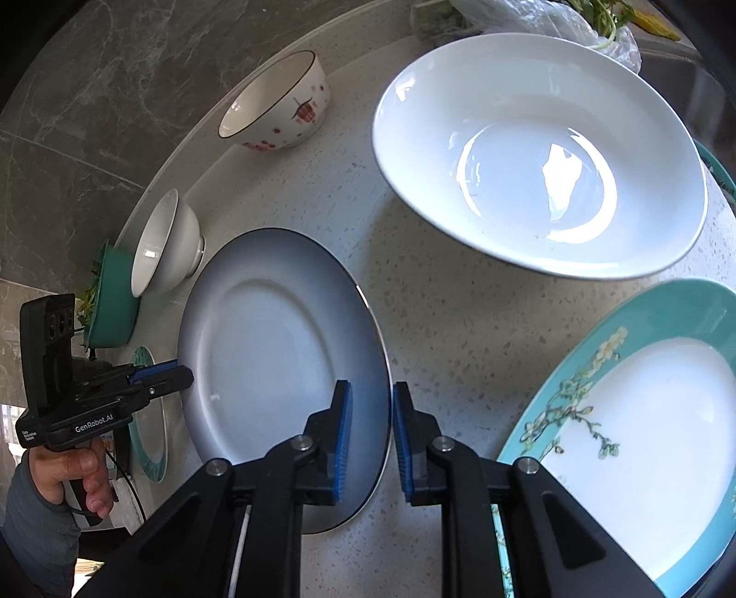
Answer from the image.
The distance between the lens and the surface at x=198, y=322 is 20 cm.
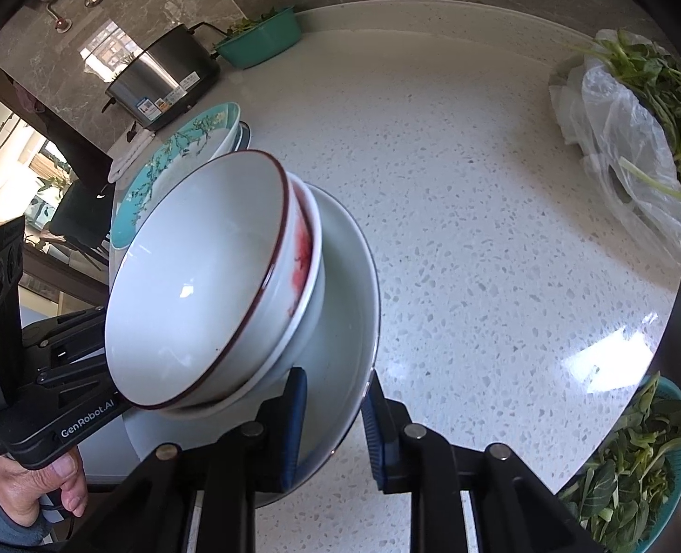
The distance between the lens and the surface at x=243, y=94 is 37 cm.
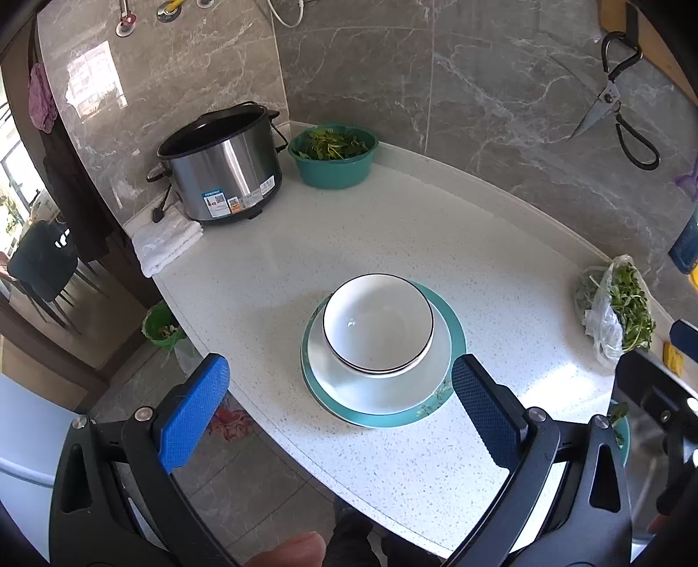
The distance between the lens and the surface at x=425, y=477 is 26 cm.
